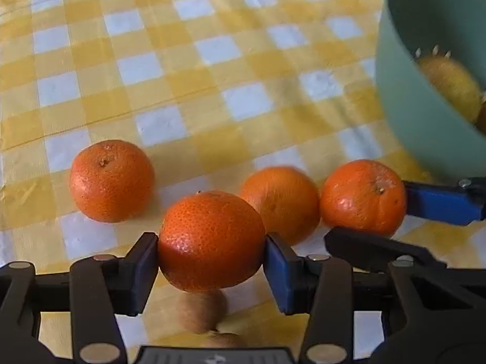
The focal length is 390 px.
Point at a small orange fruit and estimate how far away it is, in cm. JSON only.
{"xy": [110, 176], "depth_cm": 19.4}
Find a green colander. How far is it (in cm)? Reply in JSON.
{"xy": [426, 8], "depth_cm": 28.2}
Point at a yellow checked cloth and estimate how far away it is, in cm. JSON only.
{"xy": [217, 41], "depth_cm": 30.2}
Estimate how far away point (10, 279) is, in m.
0.085
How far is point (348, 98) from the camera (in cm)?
28.1
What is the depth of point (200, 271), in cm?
13.4
